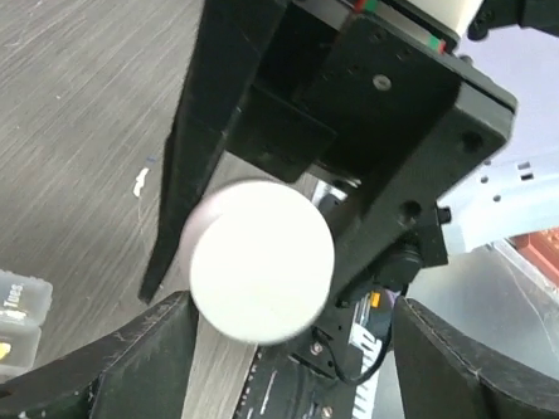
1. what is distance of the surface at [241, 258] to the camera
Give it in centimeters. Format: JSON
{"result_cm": 13.6}
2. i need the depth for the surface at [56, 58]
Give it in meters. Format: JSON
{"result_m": 0.427}
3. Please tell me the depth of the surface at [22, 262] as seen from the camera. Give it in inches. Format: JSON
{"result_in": 12.9}
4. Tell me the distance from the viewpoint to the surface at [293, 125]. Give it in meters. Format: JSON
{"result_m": 0.192}
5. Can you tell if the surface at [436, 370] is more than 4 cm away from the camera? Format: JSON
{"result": true}
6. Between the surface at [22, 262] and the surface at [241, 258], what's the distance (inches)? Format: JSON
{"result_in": 9.8}
